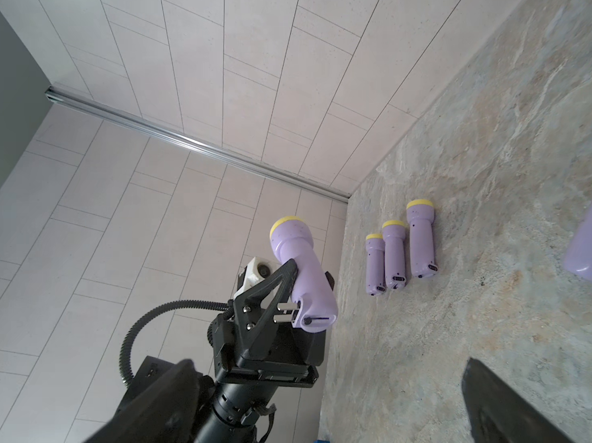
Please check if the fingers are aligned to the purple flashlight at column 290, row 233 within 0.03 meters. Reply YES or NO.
NO

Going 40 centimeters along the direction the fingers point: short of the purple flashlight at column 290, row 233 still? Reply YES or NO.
NO

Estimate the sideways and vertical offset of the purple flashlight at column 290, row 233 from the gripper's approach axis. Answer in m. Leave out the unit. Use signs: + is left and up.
0.041, -0.062

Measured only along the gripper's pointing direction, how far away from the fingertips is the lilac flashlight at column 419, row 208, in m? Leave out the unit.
0.365

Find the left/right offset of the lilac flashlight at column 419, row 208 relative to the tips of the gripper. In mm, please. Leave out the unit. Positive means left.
-159

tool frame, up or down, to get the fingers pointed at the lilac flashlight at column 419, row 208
down

